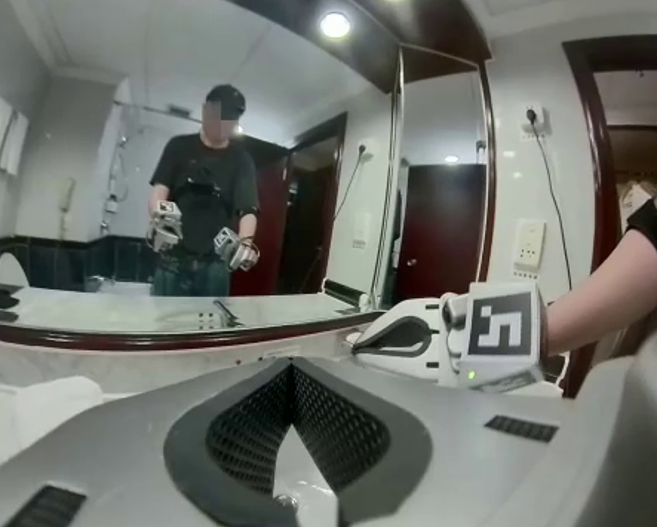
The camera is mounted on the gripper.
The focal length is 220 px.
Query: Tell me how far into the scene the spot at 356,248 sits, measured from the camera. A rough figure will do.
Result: 119 centimeters.
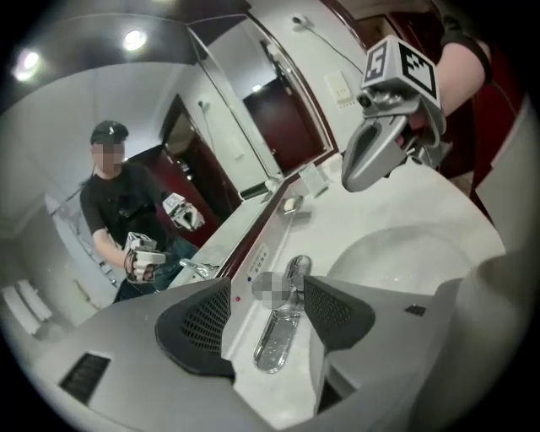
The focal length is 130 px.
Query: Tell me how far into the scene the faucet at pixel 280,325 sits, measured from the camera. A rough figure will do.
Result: 20 centimeters.
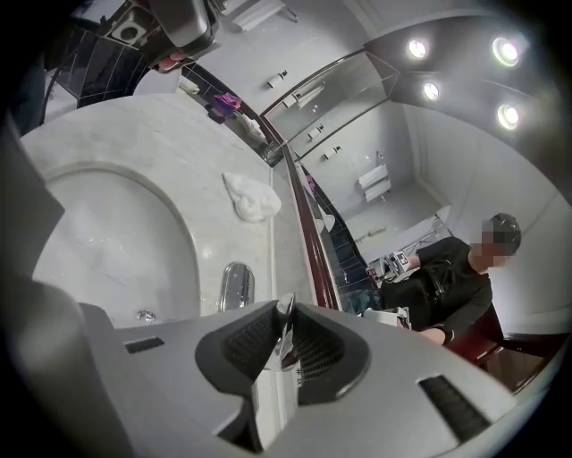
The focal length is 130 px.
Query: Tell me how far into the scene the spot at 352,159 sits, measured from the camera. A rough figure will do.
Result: 120 centimeters.
